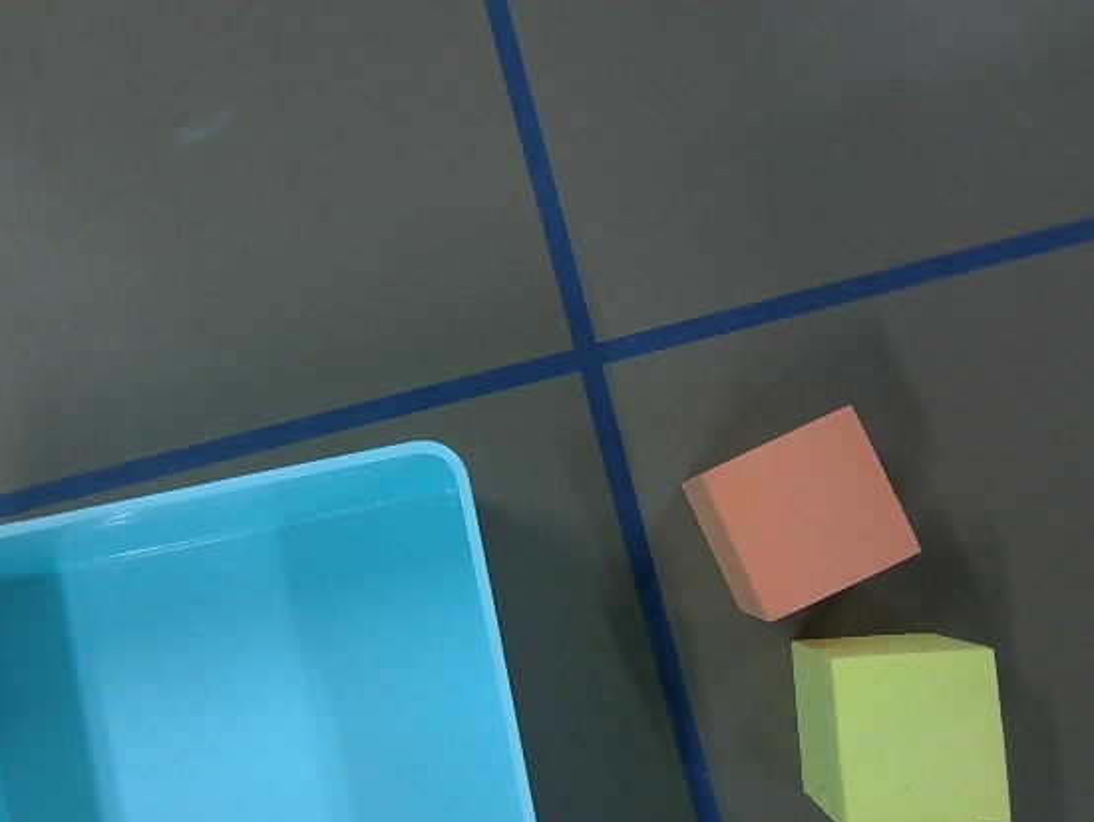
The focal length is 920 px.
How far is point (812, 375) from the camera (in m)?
0.406
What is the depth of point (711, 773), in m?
0.399
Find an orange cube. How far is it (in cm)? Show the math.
Pixel: (802, 518)
Opposite edges: (767, 445), (836, 592)
Apparent size = √((836 − 767)² + (592 − 445)²) = 162 px
Physical size ≈ 6.1 cm
Depth = focal length × physical size / apparent size = 920 × 6.1 / 162 = 34.6 cm
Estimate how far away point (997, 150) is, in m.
0.409
